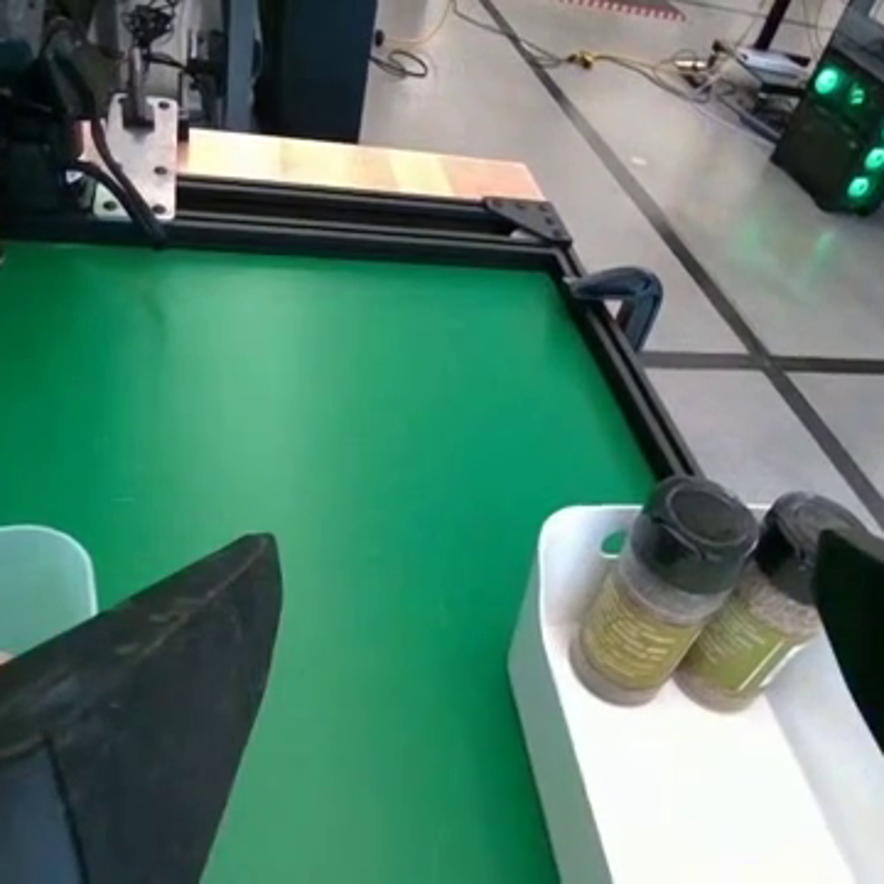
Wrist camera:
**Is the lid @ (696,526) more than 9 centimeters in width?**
nope

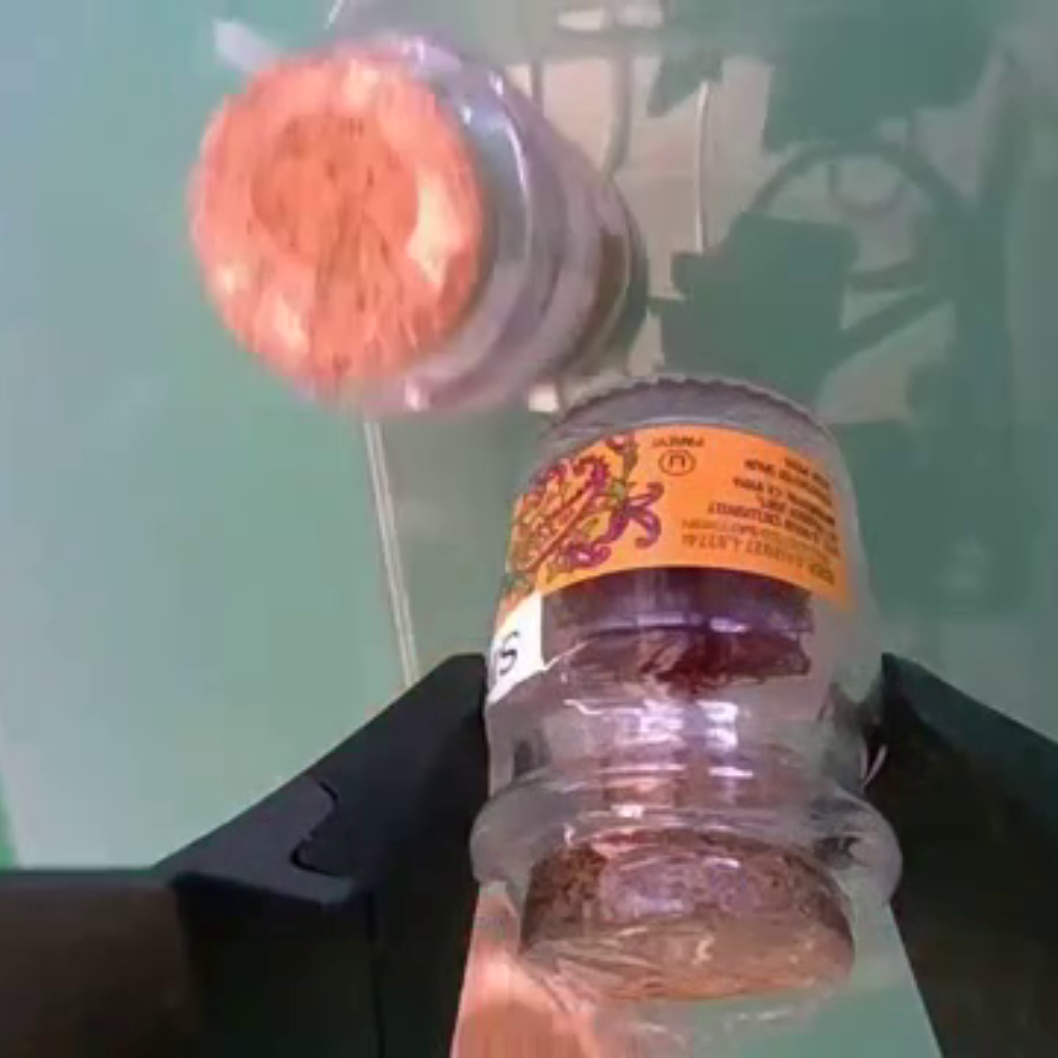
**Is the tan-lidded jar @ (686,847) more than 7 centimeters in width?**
nope

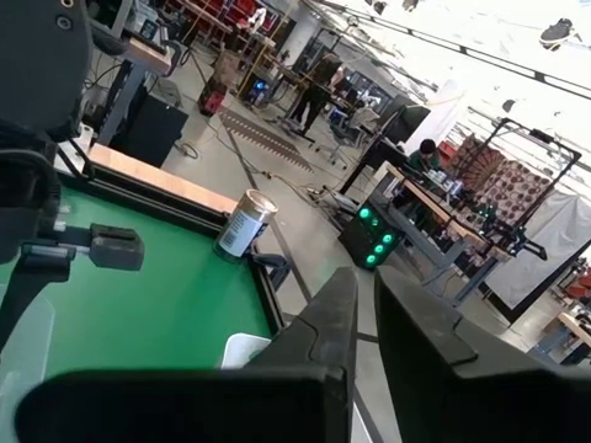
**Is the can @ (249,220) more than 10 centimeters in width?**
nope

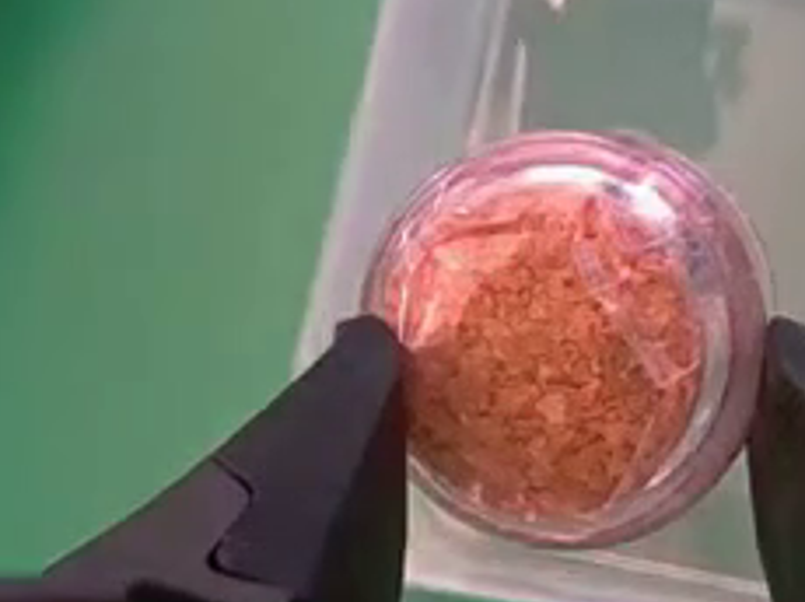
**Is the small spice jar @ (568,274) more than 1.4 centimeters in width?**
yep

